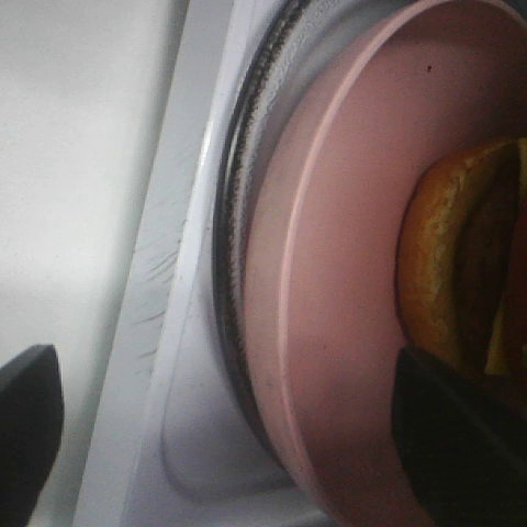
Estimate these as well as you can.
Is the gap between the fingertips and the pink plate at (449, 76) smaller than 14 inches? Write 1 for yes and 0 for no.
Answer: 1
